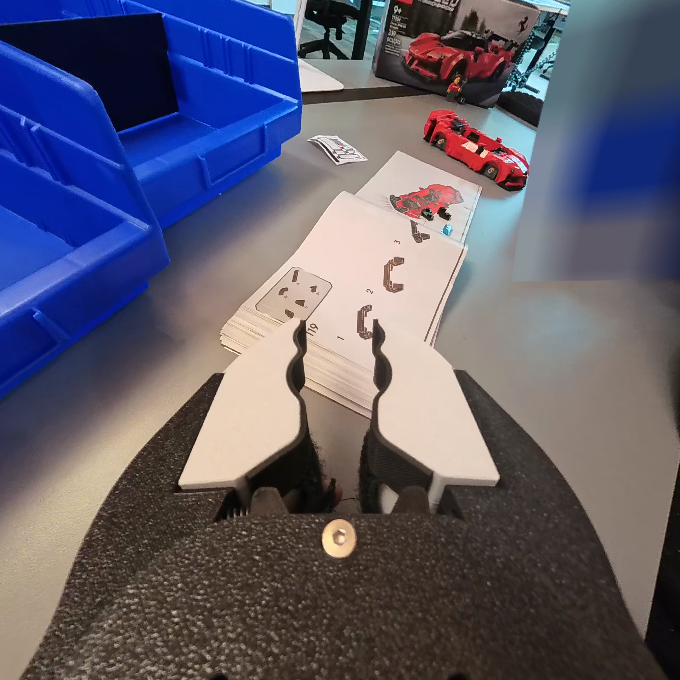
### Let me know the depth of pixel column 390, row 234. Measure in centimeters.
24.6 centimeters

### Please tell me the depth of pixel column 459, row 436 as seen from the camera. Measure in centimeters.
7.2 centimeters

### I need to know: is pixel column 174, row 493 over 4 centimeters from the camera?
yes

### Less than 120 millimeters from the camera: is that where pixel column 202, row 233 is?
no

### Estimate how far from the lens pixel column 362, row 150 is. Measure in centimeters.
38.0 centimeters

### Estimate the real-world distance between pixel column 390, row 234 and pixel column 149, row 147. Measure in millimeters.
248 millimeters

